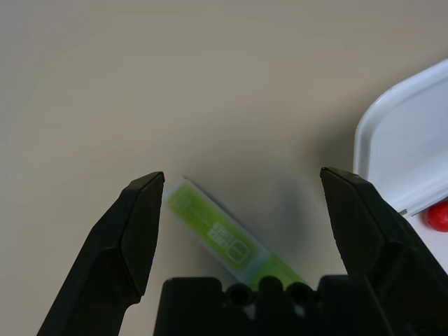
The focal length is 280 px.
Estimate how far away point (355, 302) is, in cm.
6.0
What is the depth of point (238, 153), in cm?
19.7
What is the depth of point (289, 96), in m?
0.21
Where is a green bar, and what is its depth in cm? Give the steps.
Pixel: (224, 234)
Edges: (217, 258), (243, 227)
Size in pixels = √((243 − 217)² + (258 − 227)²) = 40 px
Actual size ≈ 2.5 cm
Distance from the camera = focal length × actual size ÷ size in pixels = 280 × 2.5 ÷ 40 = 17.5 cm
